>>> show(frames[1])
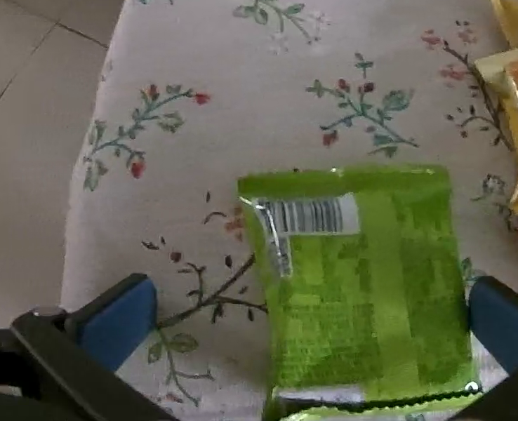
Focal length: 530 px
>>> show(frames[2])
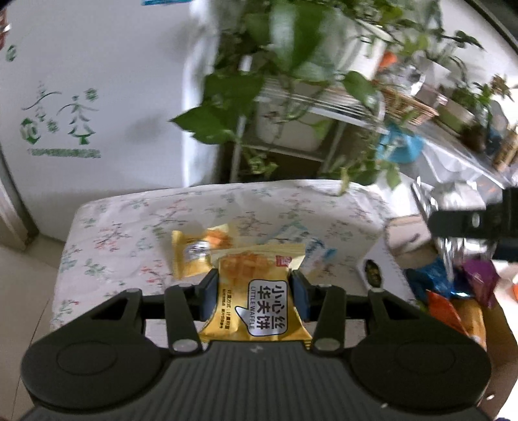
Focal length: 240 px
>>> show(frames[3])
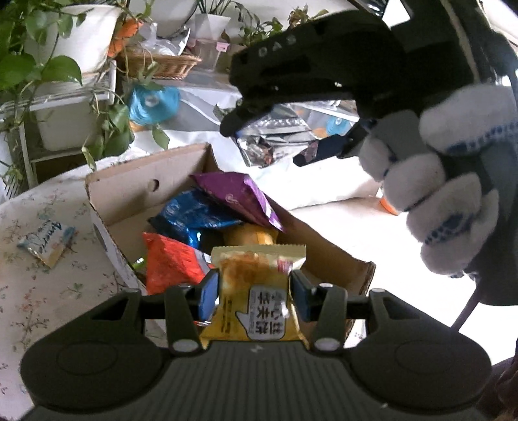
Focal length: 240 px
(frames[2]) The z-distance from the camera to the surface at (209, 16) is 233 mm.
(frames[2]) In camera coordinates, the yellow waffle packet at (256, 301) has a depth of 120 mm.
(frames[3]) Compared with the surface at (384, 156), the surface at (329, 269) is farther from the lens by 184 mm.
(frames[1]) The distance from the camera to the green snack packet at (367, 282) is 143 mm.
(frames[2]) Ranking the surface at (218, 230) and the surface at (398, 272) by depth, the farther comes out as the surface at (218, 230).
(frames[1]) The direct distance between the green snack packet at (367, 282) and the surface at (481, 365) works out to 41 mm.
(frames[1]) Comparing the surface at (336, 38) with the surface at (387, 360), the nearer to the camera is the surface at (387, 360).
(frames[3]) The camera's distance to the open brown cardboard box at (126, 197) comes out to 271 mm.
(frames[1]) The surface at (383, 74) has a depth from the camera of 188 mm.
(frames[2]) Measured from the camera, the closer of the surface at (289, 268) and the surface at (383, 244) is the surface at (289, 268).
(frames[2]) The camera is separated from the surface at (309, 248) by 295 mm.
